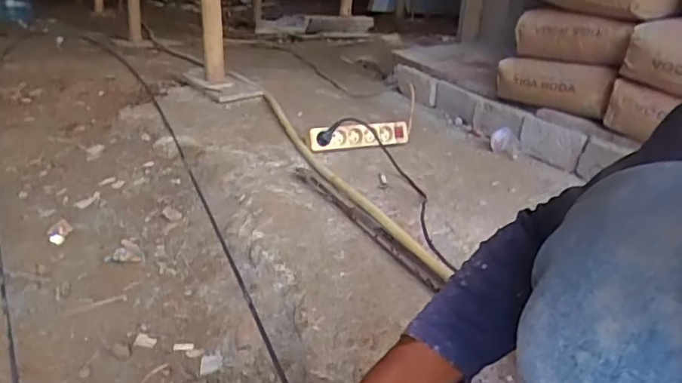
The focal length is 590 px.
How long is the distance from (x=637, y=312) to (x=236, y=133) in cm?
135.5

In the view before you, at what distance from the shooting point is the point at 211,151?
4.575 ft

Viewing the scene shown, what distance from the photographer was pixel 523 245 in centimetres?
47.1

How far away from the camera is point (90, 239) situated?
1.169 metres

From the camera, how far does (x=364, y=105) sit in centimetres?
182.1

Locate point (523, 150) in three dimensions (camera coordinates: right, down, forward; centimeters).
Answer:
(46.5, -10.5, 151.4)

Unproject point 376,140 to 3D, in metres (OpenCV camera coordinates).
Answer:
(0.091, -0.129, 1.501)

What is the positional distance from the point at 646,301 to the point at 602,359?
0.028 m

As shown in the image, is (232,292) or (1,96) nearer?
(232,292)

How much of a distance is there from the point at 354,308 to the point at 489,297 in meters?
0.410

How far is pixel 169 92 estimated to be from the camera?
6.203 feet

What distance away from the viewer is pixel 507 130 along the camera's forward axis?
1549mm

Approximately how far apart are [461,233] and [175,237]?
54.7 cm

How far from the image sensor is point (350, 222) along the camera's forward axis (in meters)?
1.123

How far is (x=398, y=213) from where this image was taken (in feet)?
3.865

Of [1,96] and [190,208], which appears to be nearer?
[190,208]

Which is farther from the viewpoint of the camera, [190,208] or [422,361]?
[190,208]

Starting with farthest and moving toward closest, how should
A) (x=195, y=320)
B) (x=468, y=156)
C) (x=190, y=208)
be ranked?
1. (x=468, y=156)
2. (x=190, y=208)
3. (x=195, y=320)

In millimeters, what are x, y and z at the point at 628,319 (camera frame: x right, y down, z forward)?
(105, 47, 217)

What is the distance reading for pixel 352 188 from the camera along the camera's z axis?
1.278 meters

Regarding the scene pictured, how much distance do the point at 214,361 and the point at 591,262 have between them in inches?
27.51

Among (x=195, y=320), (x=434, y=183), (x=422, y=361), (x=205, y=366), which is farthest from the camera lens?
(x=434, y=183)

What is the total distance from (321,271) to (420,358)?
49.1 cm
